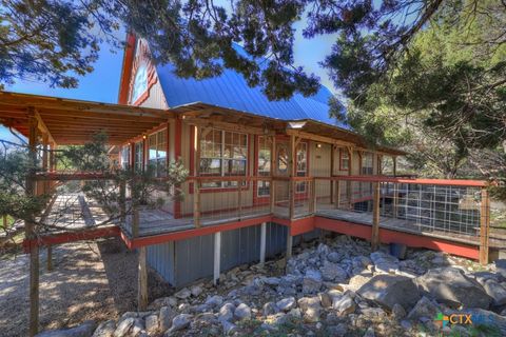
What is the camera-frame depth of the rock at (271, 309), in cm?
371.9
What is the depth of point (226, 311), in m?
3.77
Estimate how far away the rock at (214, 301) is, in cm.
445.9
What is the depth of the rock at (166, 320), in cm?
393.8
